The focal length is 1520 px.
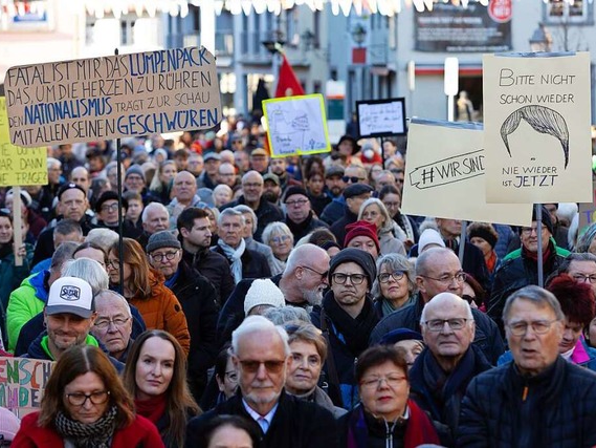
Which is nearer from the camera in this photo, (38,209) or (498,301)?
(498,301)

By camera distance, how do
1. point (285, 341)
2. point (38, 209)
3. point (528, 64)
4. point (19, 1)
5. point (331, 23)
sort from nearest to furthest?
1. point (285, 341)
2. point (528, 64)
3. point (38, 209)
4. point (19, 1)
5. point (331, 23)

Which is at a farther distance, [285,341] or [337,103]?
[337,103]

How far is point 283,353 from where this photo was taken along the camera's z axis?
6086 millimetres

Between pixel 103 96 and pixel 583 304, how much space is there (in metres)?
3.61

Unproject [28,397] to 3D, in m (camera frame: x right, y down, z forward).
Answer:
(-1.31, 0.84, 7.40)

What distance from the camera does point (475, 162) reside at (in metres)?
10.4

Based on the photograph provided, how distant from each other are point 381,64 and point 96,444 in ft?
141

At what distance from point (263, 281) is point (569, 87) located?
2.10 metres

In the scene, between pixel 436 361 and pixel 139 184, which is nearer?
pixel 436 361

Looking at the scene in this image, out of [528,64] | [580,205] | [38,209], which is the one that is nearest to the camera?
[528,64]

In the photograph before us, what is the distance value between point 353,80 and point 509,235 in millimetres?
44954

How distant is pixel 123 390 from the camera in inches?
245

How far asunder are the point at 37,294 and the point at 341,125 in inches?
1167

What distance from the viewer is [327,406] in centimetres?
696

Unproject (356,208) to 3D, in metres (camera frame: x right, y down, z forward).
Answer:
(0.54, -0.14, 13.89)

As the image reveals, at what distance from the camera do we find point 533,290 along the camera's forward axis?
19.8 ft

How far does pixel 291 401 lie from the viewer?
6.23 metres

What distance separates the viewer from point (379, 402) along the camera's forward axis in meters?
6.16

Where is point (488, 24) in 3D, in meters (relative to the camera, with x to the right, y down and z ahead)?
(5.48, -5.73, 43.70)

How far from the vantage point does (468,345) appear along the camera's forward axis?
22.4ft

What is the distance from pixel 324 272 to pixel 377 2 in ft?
31.0

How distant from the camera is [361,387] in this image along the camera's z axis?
6.26 metres
